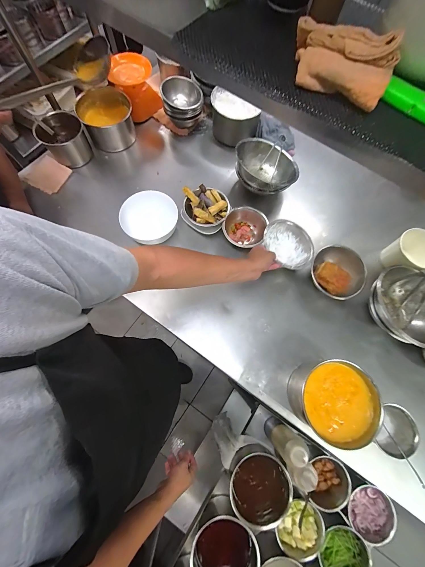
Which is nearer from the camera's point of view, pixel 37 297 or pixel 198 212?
pixel 37 297

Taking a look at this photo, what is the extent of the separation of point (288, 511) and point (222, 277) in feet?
2.035

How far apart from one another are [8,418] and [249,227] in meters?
0.772

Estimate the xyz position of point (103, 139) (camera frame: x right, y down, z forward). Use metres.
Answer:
(-0.436, -0.573, 0.894)

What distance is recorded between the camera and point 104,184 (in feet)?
2.871

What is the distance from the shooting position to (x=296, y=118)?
1.071ft

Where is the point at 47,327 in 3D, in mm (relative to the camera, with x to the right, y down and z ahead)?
(-146, 39, 198)

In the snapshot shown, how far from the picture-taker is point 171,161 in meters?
0.901

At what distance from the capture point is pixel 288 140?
925 millimetres

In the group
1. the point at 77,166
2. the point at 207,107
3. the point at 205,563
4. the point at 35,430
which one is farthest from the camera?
the point at 207,107

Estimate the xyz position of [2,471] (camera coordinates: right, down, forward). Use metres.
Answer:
(-0.147, 0.131, 0.157)

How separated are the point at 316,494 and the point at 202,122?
4.579ft

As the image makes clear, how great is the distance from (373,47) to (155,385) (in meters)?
0.897

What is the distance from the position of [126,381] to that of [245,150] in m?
0.916

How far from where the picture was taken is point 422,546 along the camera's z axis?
114.6 cm

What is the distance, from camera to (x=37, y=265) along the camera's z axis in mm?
191

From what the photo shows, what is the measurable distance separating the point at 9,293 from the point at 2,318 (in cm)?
1.9

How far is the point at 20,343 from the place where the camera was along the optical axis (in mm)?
173

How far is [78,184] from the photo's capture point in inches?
33.87

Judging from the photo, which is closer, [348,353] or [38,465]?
[38,465]

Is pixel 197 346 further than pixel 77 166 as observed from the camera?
No

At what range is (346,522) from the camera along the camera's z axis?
585 mm

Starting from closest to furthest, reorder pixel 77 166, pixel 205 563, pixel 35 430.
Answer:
pixel 35 430, pixel 205 563, pixel 77 166
